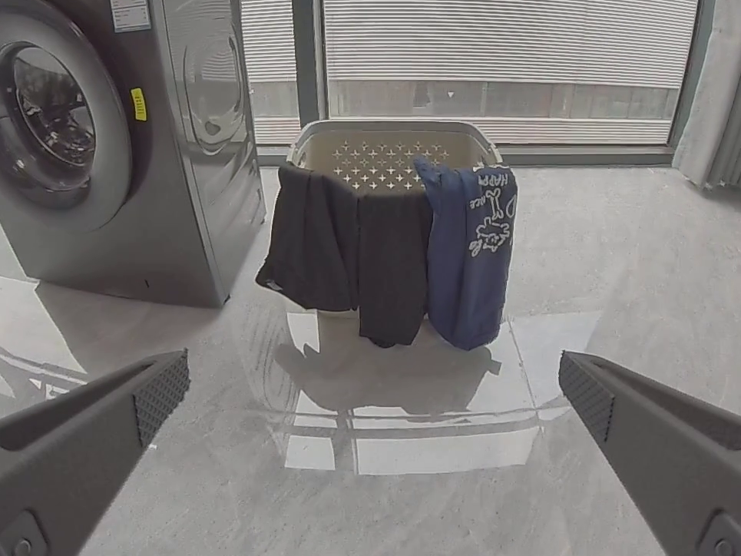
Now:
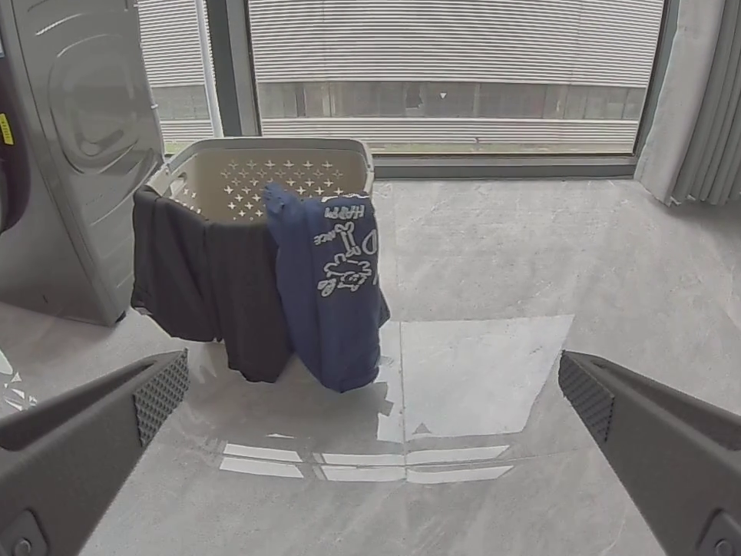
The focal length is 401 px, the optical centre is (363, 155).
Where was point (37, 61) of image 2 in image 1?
[175, 38]
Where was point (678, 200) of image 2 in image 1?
[711, 185]
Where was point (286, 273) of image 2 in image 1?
[440, 237]
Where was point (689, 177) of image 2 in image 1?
[722, 164]
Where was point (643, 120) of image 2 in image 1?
[678, 113]
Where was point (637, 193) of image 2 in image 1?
[675, 179]
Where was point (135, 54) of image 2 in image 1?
[239, 40]
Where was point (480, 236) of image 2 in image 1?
[548, 215]
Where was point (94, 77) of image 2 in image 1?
[214, 58]
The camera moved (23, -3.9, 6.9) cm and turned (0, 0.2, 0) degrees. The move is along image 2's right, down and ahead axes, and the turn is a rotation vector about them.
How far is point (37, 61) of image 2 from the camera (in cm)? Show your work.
Match in image 1: (175, 38)
Lens distortion: too large to triangulate
Estimated depth: about 54.1 cm
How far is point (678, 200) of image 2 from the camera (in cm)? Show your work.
Match in image 1: (711, 185)
Lens distortion: too large to triangulate
Estimated depth: about 110.4 cm
